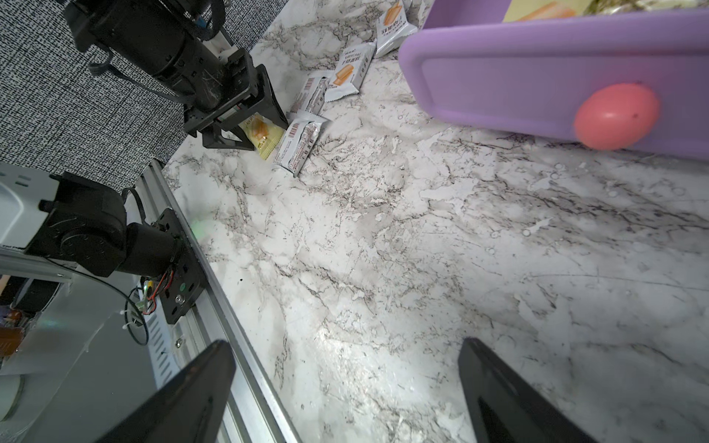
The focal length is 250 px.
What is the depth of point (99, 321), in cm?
41.4
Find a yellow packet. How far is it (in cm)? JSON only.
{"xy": [264, 133], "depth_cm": 36.7}
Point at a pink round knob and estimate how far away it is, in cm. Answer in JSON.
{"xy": [616, 116], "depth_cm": 9.6}
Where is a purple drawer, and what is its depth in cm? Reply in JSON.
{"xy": [491, 74], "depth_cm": 12.2}
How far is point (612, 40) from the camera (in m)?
0.085
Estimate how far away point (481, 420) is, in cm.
8.4
